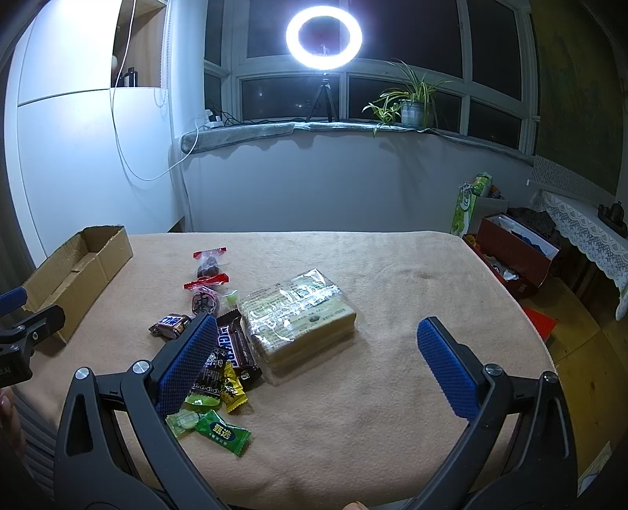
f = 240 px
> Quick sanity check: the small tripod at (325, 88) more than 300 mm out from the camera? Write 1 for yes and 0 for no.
1
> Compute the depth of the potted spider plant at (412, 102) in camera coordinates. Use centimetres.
~65.1 cm
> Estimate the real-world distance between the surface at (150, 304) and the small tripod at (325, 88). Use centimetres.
~82.1 cm
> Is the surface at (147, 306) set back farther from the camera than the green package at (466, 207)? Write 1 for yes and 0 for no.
0
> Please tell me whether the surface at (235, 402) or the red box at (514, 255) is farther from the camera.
The red box at (514, 255)
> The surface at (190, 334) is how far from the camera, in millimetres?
~85 mm
